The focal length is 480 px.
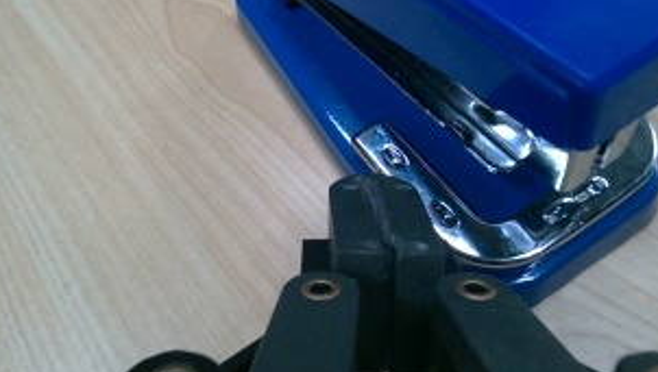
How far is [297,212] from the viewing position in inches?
4.80

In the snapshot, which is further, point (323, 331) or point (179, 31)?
point (179, 31)

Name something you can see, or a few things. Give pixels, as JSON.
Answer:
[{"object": "stapler", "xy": [480, 70]}]

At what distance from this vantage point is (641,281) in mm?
97

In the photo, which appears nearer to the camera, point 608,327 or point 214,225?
point 608,327

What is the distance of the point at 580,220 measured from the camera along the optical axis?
94 millimetres

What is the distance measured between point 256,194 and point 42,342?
0.064 metres

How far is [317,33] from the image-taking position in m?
0.140

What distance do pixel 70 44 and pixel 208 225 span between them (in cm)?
10.8

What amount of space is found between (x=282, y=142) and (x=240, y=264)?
37 mm

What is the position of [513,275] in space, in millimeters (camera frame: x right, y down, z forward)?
(37, 18, 95)

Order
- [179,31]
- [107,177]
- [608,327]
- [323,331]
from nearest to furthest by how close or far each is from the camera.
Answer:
1. [323,331]
2. [608,327]
3. [107,177]
4. [179,31]

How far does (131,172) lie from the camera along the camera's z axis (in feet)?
0.460

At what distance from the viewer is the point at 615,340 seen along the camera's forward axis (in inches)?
3.63

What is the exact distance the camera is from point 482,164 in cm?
10.3

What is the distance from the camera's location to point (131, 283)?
0.396 feet

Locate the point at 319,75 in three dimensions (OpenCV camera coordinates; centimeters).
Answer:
(-0.3, -3.1, 13.3)

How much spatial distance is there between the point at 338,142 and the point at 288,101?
1.14 inches
